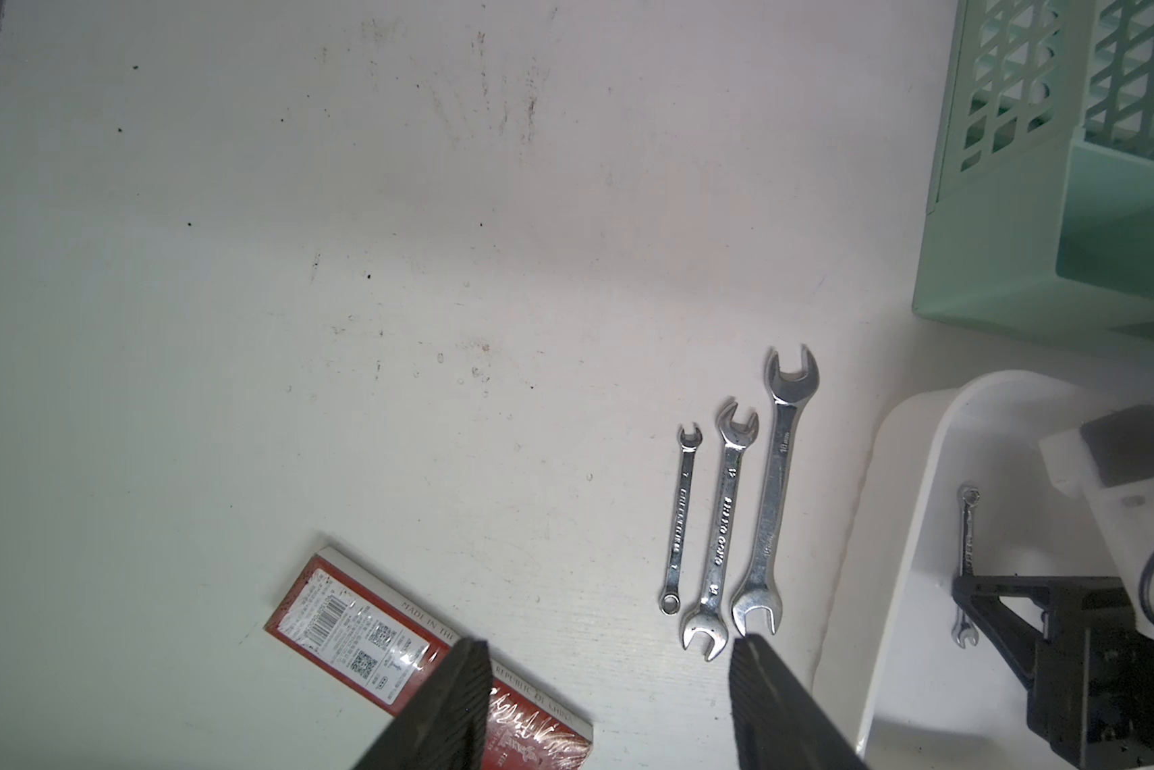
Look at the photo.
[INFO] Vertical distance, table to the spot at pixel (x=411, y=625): 1.5 centimeters.
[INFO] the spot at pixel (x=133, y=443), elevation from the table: 0.0 centimeters.
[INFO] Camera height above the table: 28.4 centimeters.
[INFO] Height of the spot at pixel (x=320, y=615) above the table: 1.7 centimeters.
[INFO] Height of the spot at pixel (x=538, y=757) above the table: 1.6 centimeters.
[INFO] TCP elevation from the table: 18.9 centimeters.
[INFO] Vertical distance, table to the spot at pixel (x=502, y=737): 1.6 centimeters.
